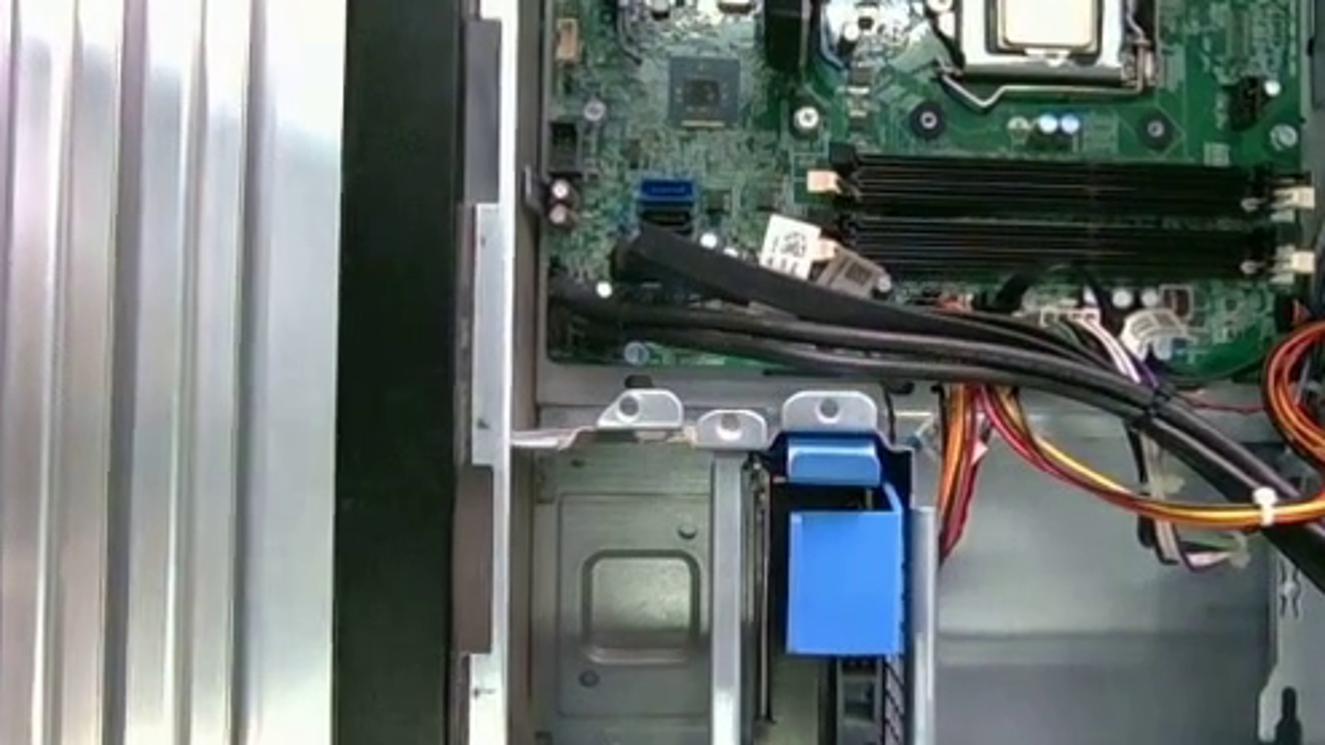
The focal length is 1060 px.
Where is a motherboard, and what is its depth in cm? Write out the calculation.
Position in the image: (926, 22)
Edges: (548, 46), (1301, 58)
Span in pixels = √((1301 - 548)² + (58 - 46)²) = 753 px
True span ≈ 24.7 cm
Depth = focal length · true span / span in pixels = 1060 · 24.7 / 753 = 34.8 cm
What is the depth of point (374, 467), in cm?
17.2
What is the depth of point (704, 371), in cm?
33.6
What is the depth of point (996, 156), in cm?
34.2
